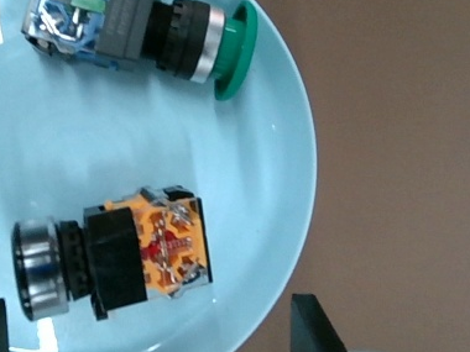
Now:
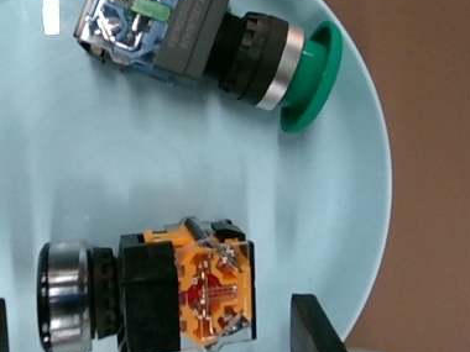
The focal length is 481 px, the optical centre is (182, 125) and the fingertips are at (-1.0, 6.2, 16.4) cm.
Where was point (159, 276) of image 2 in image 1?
[121, 236]
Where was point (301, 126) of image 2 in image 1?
[230, 94]
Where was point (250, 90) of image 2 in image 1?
[183, 66]
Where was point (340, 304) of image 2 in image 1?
[283, 246]
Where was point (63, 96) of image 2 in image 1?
[17, 90]
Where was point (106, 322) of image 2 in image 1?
[79, 283]
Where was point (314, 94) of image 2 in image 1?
[237, 64]
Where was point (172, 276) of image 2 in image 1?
[133, 235]
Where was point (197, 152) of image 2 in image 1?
[144, 128]
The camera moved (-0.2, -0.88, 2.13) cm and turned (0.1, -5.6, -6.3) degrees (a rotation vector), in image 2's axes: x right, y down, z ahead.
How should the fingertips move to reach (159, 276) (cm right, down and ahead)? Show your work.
In image 1: (121, 236)
Lens distortion: small
With the camera's turn undone = (121, 236) rotated by (-0.1, 5.6, 6.3) degrees = (157, 231)
Disparity in y = 231 - 276 = -45 px
Pixels from centre = 231 - 125 = 106 px
Depth = (focal length · move down - pixels from centre · move ahead) / disparity = (481 · (-0.88) - 106 · 2.13) / (-45) = (-423.28 - 225.78) / (-45) = -649.06 / (-45) = 14.4 cm
Right of the camera = (x - centre x) · depth / focal length = (159 - 182) · 14.4 / 481 = -0.7 cm
Down from the camera = (y - centre y) · depth / focal length = (276 - 125) · 14.4 / 481 = 4.5 cm
From the fingertips = (right, down, depth) - fingertips = (-0.7, 4.5, 14.4) - (-1.0, 6.2, 16.4) = (0.3, -1.7, -2.0) cm
Is that point where the fingertips would close? no
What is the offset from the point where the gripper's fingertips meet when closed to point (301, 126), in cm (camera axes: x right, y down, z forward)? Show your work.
In image 1: (230, 94)
Lens distortion: small
With the camera's turn undone = (230, 94) rotated by (-0.1, 5.6, 6.3) degrees = (281, 103)
Disparity in y = 103 - 126 = -23 px
Pixels from centre = 103 - 125 = -22 px
Depth = (focal length · move down - pixels from centre · move ahead) / disparity = (481 · (-0.88) - (-22) · 2.13) / (-23) = (-423.28 - (-46.86)) / (-23) = -376.42 / (-23) = 16.4 cm
Right of the camera = (x - centre x) · depth / focal length = (301 - 182) · 16.4 / 481 = 4.1 cm
Down from the camera = (y - centre y) · depth / focal length = (126 - 125) · 16.4 / 481 = 0.0 cm
From the fingertips = (right, down, depth) - fingertips = (4.1, 0.0, 16.4) - (-1.0, 6.2, 16.4) = (5.1, -6.2, 0.0) cm
Is that point where the fingertips would close? no
